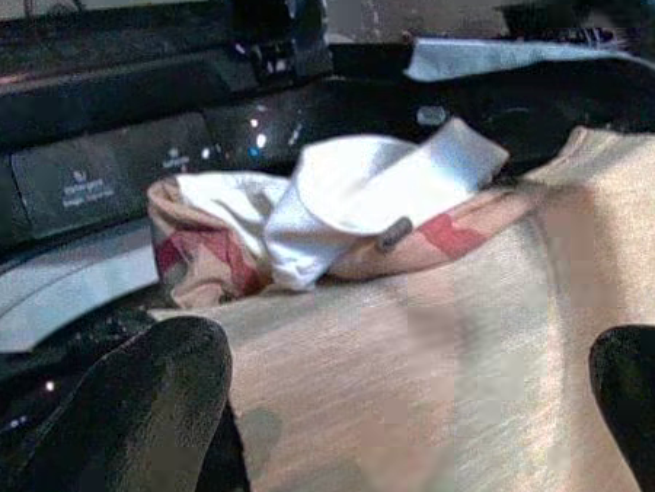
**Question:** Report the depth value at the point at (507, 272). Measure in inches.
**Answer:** 10.3

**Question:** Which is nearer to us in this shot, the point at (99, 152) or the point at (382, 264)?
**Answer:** point at (382, 264)

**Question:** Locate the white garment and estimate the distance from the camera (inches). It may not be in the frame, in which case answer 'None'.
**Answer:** (361, 188), 10.2 inches

